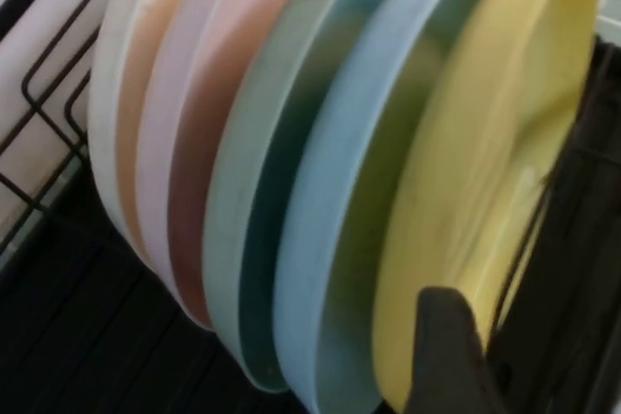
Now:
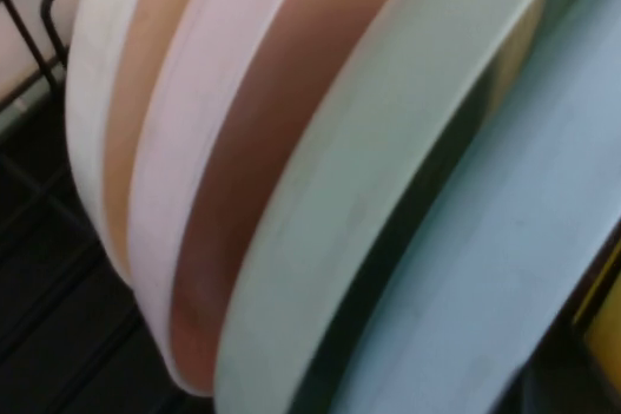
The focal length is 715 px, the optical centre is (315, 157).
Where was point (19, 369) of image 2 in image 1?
[103, 364]
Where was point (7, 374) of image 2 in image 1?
[96, 369]
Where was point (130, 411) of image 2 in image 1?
[186, 375]
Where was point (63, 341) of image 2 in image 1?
[129, 338]
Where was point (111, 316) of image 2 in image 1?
[159, 314]
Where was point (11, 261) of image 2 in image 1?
[80, 291]
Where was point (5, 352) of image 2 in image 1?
[91, 354]
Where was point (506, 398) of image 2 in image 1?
on the gripper
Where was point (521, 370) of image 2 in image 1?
on the gripper
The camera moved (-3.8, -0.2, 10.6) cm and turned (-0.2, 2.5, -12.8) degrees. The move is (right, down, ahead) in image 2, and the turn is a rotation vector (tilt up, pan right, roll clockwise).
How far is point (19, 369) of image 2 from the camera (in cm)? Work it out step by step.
Same point in image 1: (103, 364)
Lens distortion: small
With the camera's turn undone = (103, 364) rotated by (0.2, -2.5, 12.8) degrees = (28, 308)
Shift in y = 308 - 369 = -61 px
Pixels from centre = 308 - 157 = 151 px
Depth = (focal length * move down - pixels from centre * move ahead) / shift = (715 * (-0.2) - 151 * 10.6) / (-61) = (-143 - 1600.6) / (-61) = -1743.6 / (-61) = 28.6 cm
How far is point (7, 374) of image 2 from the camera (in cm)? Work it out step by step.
Same point in image 1: (96, 369)
Lens distortion: small
With the camera's turn undone = (96, 369) rotated by (0.2, -2.5, 12.8) degrees = (20, 312)
Shift in y = 312 - 374 = -62 px
Pixels from centre = 312 - 157 = 155 px
Depth = (focal length * move down - pixels from centre * move ahead) / shift = (715 * (-0.2) - 155 * 10.6) / (-62) = (-143 - 1643) / (-62) = -1786 / (-62) = 28.8 cm
